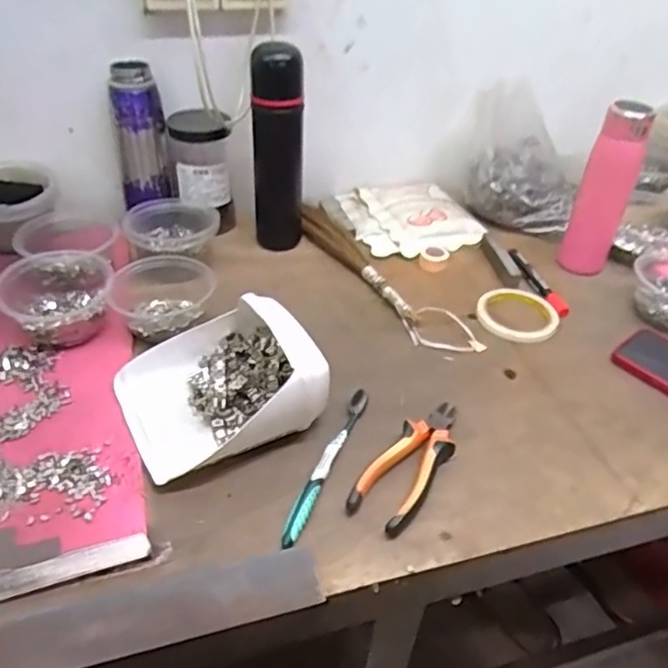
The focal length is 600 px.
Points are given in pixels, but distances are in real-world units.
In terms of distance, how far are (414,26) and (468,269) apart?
351 mm

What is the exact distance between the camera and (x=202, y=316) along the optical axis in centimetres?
63.4

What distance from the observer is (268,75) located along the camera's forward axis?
0.689 metres

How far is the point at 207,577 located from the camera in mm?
460

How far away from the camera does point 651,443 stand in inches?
23.17

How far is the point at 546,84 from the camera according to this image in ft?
3.102

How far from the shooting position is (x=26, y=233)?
712mm

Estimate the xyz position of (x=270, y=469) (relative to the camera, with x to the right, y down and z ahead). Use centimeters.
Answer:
(-5.7, 12.3, 54.2)

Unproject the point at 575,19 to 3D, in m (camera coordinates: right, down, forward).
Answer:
(0.368, -0.477, 0.908)

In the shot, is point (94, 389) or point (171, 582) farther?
point (94, 389)

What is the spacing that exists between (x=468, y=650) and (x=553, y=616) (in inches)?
7.18

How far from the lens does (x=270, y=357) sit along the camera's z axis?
59.3cm

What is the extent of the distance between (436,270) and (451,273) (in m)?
0.021

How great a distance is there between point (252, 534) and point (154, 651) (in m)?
0.108

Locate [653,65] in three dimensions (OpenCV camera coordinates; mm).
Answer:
(512, -430, 957)

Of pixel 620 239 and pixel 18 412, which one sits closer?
pixel 18 412

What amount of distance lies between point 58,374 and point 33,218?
0.715ft

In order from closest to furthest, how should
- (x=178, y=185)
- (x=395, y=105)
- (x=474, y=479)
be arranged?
(x=474, y=479), (x=178, y=185), (x=395, y=105)

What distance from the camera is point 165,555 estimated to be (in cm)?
47.4

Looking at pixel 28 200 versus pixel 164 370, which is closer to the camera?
pixel 164 370

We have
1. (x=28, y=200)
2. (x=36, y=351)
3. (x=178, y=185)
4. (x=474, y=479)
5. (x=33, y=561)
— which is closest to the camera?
(x=33, y=561)

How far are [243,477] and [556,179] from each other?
631 millimetres

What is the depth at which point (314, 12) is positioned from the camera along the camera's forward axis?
774 millimetres
